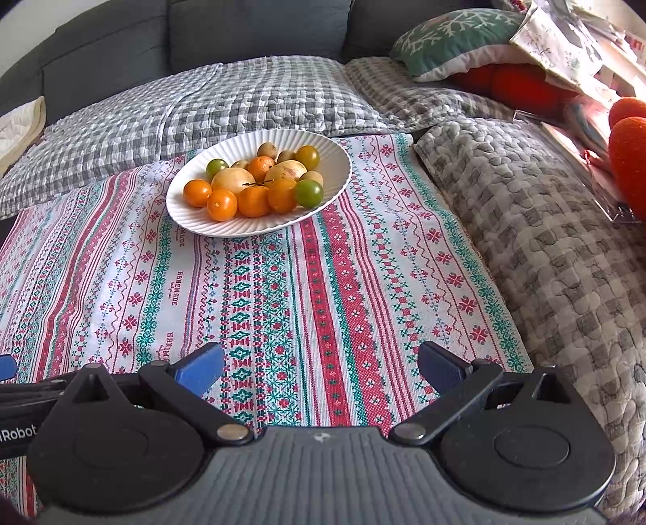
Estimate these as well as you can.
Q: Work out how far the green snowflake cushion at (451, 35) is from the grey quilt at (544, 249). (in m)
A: 0.422 metres
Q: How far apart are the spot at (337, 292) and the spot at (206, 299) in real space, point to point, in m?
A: 0.119 metres
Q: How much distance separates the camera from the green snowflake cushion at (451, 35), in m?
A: 0.364 metres
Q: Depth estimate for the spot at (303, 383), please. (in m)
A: 0.208 metres
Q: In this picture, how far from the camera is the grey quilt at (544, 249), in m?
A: 0.220 metres
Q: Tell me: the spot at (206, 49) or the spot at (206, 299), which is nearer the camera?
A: The spot at (206, 299)
